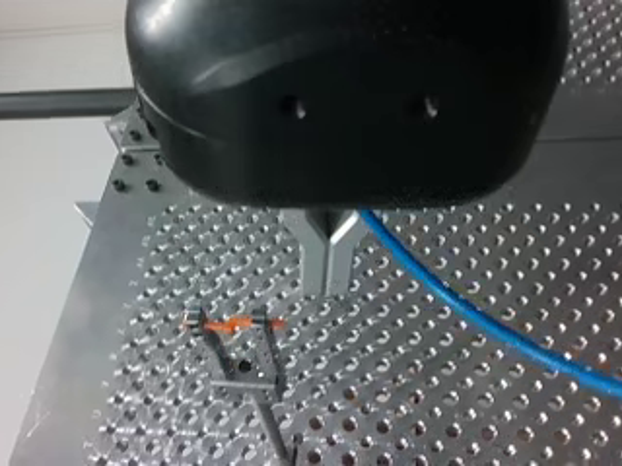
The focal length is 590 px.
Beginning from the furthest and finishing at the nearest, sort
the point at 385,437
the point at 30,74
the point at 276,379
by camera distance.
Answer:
the point at 30,74 → the point at 385,437 → the point at 276,379

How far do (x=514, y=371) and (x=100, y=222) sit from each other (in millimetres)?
328

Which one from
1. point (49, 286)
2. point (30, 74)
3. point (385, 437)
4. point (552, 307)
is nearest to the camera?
point (385, 437)

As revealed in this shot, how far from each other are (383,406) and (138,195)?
0.869 ft

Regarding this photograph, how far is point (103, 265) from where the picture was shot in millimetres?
446

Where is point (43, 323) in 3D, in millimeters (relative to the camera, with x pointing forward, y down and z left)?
(1252, 196, 579)

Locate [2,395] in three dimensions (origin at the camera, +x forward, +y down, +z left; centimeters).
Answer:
(115.6, 32.7, 62.0)

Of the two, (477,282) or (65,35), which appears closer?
(477,282)

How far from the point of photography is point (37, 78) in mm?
1711

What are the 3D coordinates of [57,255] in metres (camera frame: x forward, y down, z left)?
(1.356, 0.052, 0.593)

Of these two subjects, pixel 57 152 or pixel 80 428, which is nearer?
pixel 80 428

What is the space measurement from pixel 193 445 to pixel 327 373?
3.70 inches

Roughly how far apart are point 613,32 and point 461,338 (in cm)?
34.8

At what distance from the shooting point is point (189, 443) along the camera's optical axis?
35.7 centimetres

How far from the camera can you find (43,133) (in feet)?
5.25

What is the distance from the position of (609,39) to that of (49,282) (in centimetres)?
118.6

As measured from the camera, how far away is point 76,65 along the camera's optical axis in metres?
1.73

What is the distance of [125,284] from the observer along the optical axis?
433 mm

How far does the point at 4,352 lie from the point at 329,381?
3.546 ft

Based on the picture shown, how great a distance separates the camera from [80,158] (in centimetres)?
153.1

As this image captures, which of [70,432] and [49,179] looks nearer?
[70,432]

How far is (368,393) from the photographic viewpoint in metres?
0.36

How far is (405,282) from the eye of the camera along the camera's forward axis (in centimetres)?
41.2
